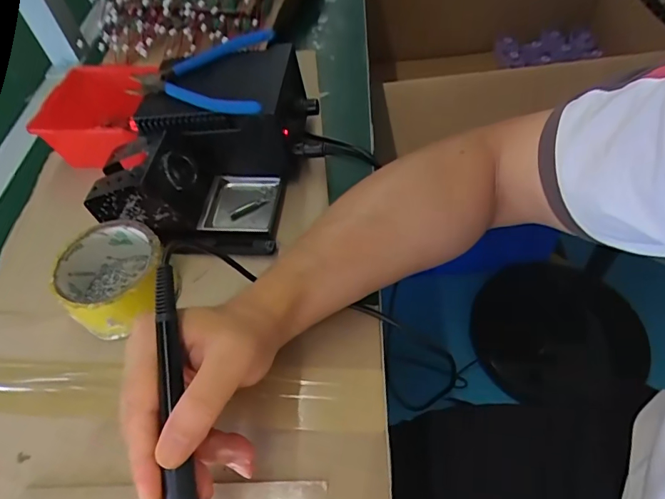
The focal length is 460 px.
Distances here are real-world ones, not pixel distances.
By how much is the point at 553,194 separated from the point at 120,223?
1.128 feet

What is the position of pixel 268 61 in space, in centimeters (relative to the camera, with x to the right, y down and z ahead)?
(-6.1, -18.1, 44.7)

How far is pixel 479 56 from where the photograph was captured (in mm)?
1132

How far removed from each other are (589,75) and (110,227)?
2.466 feet

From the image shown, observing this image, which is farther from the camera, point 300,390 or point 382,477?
point 300,390

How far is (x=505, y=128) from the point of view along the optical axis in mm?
386

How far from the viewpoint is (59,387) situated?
356 millimetres

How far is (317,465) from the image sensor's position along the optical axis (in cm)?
30.6

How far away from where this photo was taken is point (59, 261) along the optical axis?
0.37 m

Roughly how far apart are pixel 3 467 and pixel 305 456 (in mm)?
210

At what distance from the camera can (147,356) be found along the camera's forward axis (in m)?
0.26

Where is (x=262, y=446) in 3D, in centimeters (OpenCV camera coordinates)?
(-4.8, 13.5, 31.7)

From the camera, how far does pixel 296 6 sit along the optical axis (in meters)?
0.64

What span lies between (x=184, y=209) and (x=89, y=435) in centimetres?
19.1

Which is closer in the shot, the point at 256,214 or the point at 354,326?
the point at 354,326

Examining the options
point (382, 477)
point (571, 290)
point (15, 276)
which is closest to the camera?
point (382, 477)

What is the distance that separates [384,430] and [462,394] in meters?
0.84

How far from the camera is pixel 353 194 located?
35.8 cm

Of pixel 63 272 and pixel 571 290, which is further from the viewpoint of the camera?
pixel 571 290

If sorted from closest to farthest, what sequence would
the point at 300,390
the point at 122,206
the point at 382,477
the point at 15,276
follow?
the point at 382,477
the point at 300,390
the point at 15,276
the point at 122,206

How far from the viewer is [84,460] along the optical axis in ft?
1.04

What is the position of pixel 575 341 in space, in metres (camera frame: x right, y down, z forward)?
(0.612, 0.231, 1.169)

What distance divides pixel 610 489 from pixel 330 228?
0.38 metres
